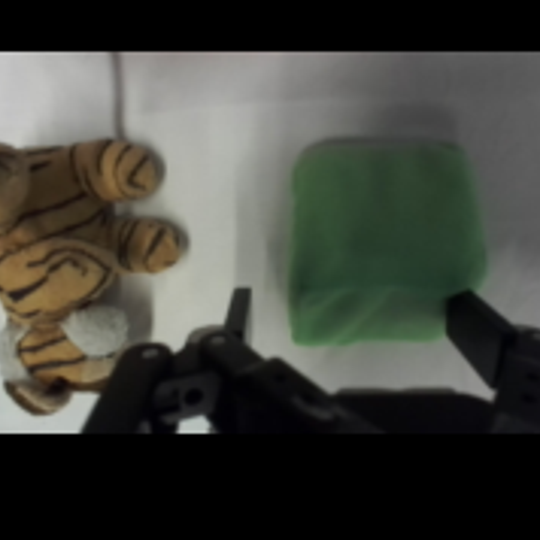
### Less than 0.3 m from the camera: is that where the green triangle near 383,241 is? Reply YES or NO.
YES

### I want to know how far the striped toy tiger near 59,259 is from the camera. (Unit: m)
0.152 m.

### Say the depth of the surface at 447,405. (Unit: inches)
Somewhere near 3.3 in.

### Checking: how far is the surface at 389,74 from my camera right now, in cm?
It's roughly 15.6 cm from the lens.

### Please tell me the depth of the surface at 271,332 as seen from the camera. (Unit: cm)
20.9 cm or so.

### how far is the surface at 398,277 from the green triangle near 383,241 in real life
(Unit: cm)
They're about 1.5 cm apart.

